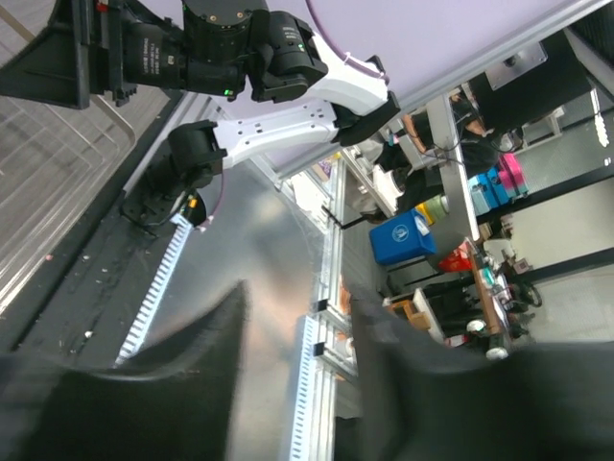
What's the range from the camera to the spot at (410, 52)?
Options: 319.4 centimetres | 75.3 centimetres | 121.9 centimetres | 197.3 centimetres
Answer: 75.3 centimetres
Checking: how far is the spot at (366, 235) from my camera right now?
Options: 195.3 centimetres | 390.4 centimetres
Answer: 390.4 centimetres
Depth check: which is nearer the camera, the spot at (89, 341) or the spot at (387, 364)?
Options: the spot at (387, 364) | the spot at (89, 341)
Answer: the spot at (387, 364)
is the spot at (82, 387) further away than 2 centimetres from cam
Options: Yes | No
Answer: Yes
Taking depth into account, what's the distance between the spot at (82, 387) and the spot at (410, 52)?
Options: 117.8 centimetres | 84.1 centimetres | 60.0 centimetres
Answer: 84.1 centimetres
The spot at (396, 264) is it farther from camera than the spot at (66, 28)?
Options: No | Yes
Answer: Yes
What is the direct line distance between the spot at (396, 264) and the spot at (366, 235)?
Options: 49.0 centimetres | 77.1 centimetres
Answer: 49.0 centimetres
